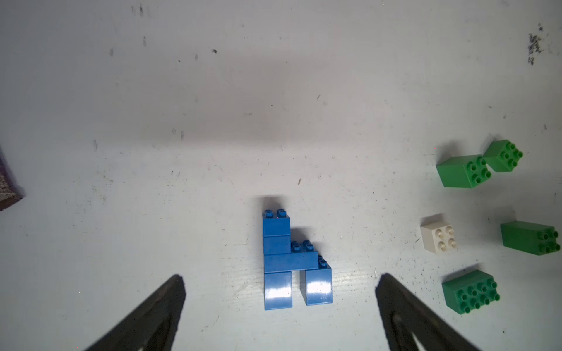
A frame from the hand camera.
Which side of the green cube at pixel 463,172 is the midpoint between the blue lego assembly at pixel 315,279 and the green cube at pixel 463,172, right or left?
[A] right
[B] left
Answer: [B]
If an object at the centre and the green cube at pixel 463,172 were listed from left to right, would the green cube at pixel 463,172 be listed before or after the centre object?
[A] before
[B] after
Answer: [B]
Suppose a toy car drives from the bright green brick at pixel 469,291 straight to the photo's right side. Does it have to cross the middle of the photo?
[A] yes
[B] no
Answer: [B]
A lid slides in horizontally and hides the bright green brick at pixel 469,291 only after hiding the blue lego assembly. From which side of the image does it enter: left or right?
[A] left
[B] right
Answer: [A]
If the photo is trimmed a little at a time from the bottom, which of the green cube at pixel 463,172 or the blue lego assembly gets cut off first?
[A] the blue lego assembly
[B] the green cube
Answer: [A]
